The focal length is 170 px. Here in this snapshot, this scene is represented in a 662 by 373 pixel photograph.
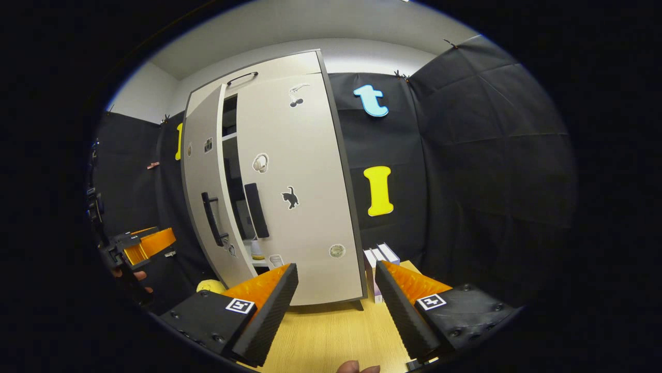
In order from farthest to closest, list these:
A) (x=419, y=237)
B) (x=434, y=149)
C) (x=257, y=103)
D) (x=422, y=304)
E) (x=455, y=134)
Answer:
(x=419, y=237) > (x=434, y=149) > (x=455, y=134) > (x=257, y=103) > (x=422, y=304)

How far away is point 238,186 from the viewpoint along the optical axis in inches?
26.75

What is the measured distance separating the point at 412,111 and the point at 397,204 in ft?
2.358

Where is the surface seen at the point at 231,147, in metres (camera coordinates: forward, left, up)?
(0.516, 0.368, 0.181)

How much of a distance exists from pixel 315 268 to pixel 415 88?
50.33 inches

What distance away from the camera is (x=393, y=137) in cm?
88.6

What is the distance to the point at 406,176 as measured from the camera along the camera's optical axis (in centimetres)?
89.8

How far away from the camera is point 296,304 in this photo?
43.1cm

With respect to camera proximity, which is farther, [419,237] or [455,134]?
[419,237]

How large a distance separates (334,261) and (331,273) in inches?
1.98

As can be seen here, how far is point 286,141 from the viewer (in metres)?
0.380

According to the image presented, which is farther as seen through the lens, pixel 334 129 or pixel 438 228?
pixel 438 228

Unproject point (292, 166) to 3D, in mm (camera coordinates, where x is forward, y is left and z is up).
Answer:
(386, 92, 66)

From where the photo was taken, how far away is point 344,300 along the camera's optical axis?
1.429 feet

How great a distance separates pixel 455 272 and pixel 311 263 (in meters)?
0.876

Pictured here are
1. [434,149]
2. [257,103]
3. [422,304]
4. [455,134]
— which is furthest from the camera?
[434,149]

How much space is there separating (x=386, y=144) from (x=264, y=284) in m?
0.942

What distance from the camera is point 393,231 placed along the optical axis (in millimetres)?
892

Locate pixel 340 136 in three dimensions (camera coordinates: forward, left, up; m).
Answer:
(0.388, -0.021, 0.152)

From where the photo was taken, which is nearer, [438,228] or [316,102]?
[316,102]

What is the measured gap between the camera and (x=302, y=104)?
37.6 centimetres

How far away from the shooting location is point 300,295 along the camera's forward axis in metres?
0.426

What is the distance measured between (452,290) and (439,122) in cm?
98.2
